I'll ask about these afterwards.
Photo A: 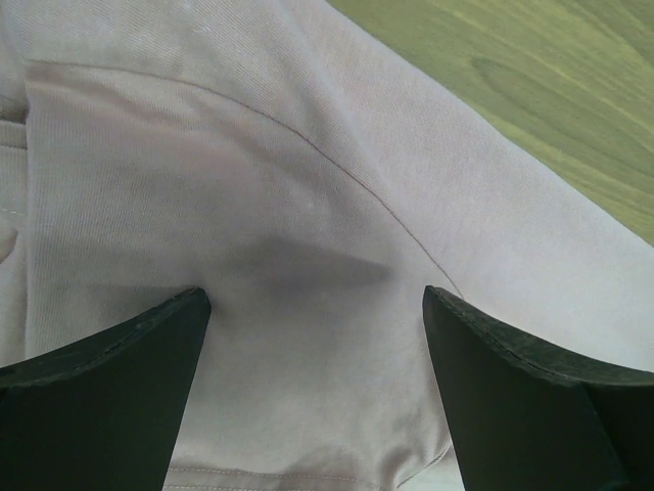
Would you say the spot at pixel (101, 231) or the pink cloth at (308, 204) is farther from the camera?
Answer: The pink cloth at (308, 204).
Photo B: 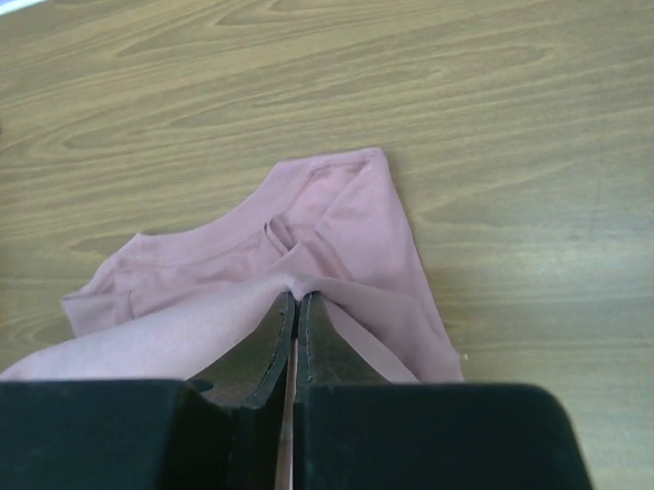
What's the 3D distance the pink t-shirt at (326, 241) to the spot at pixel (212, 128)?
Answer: 13.0 cm.
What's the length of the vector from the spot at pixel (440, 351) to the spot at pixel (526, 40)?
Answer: 20.2 cm.
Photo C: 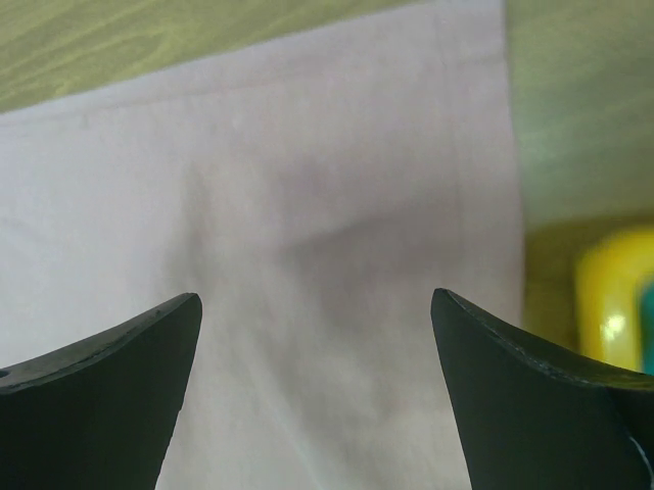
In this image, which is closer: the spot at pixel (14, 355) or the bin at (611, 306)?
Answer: The bin at (611, 306).
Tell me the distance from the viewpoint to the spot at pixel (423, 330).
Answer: 19.7 cm.
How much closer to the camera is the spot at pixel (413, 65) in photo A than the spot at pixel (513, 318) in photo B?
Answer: 12.1 cm.
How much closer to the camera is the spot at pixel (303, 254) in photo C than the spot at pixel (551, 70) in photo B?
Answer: 7.2 cm.
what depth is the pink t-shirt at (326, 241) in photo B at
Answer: 30.6 cm.
